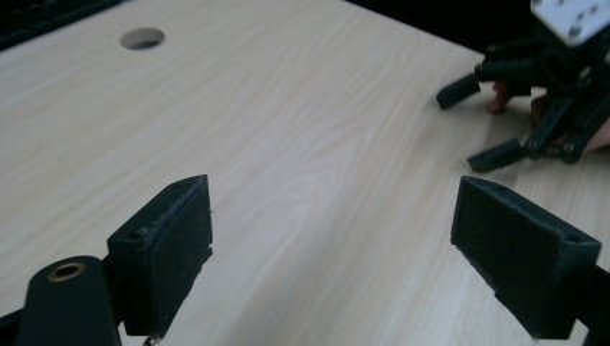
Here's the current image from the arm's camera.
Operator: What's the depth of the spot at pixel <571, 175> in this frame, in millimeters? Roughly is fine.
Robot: 290 mm
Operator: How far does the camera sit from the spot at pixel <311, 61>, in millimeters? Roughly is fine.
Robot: 364 mm
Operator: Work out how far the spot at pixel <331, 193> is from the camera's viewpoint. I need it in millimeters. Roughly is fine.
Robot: 257 mm
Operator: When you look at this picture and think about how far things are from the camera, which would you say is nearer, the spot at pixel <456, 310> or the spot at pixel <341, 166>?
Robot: the spot at pixel <456, 310>
